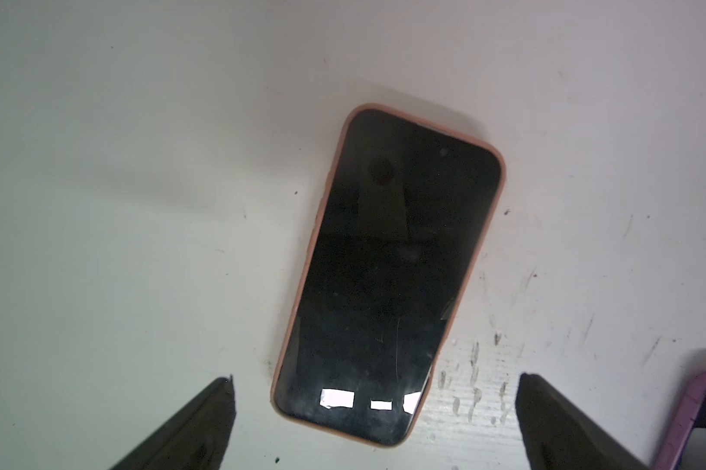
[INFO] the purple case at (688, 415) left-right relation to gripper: Right.
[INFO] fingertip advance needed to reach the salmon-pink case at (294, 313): 1.9 in.
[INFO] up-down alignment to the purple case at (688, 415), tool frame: 2.4 in down.
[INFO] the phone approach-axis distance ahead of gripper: 2.0 in.
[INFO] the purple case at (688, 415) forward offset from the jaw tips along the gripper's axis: 1.2 in.
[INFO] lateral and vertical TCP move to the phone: 0.3 in to the right / 0.3 in up.
